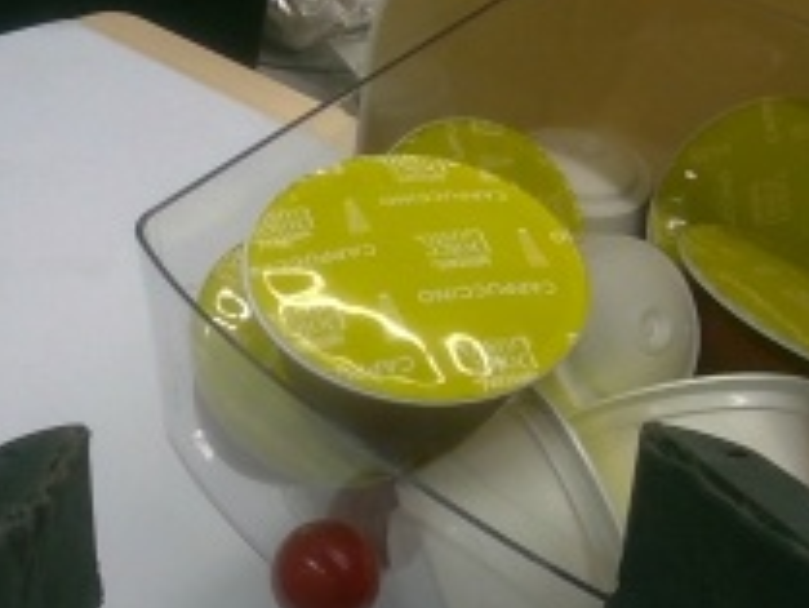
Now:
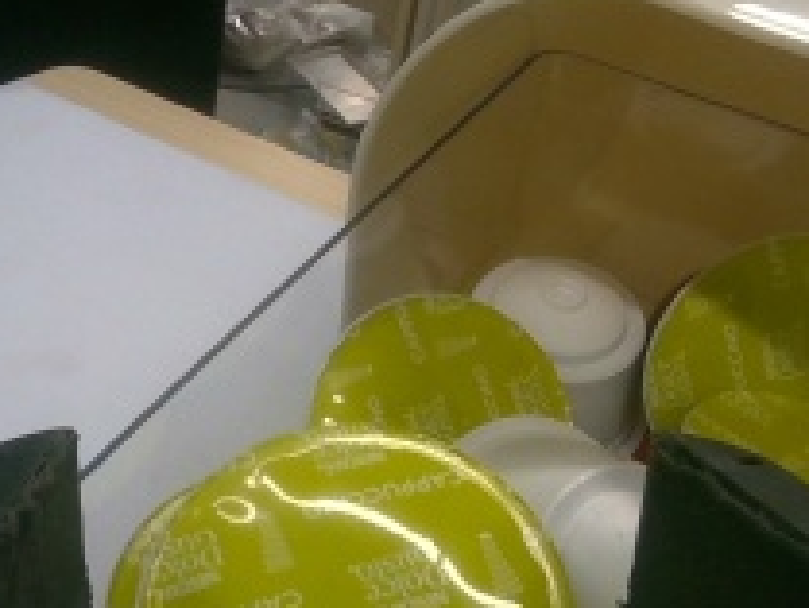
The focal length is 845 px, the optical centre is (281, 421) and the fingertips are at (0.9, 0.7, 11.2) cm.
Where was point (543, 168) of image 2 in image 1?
[571, 53]
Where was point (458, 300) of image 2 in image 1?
[498, 128]
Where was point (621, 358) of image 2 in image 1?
[632, 200]
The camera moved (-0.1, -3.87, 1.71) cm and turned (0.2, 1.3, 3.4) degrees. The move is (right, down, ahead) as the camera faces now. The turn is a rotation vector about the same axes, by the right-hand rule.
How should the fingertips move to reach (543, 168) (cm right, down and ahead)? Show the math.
Same point in image 1: (571, 53)
Lens distortion: small
Without the rotation = (571, 53) rotated by (-0.2, -1.3, -3.4) degrees = (527, 43)
Disparity in y = 43 - 168 = -125 px
Pixels from centre = 43 - 421 = -378 px
Depth = (focal length · move down - pixels from centre · move ahead) / disparity = (845 · (-3.87) - (-378) · 1.71) / (-125) = (-3270.15 - (-646.38)) / (-125) = -2623.77 / (-125) = 21.0 cm
Right of the camera = (x - centre x) · depth / focal length = (543 - 281) · 21.0 / 845 = 6.5 cm
Down from the camera = (y - centre y) · depth / focal length = (168 - 421) · 21.0 / 845 = -6.3 cm
Offset = (right, down, depth) - fingertips = (6.5, -6.3, 21.0) - (0.9, 0.7, 11.2) = (5.6, -7.0, 9.8) cm
Between the fingers? no
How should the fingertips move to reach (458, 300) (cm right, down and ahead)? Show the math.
Same point in image 1: (498, 128)
Lens distortion: small
Without the rotation = (498, 128) rotated by (-0.2, -1.3, -3.4) degrees = (460, 121)
Disparity in y = 121 - 300 = -179 px
Pixels from centre = 121 - 421 = -300 px
Depth = (focal length · move down - pixels from centre · move ahead) / disparity = (845 · (-3.87) - (-300) · 1.71) / (-179) = (-3270.15 - (-513)) / (-179) = -2757.15 / (-179) = 15.4 cm
Right of the camera = (x - centre x) · depth / focal length = (458 - 281) · 15.4 / 845 = 3.2 cm
Down from the camera = (y - centre y) · depth / focal length = (300 - 421) · 15.4 / 845 = -2.2 cm
Offset = (right, down, depth) - fingertips = (3.2, -2.2, 15.4) - (0.9, 0.7, 11.2) = (2.3, -2.9, 4.2) cm
Between the fingers? no
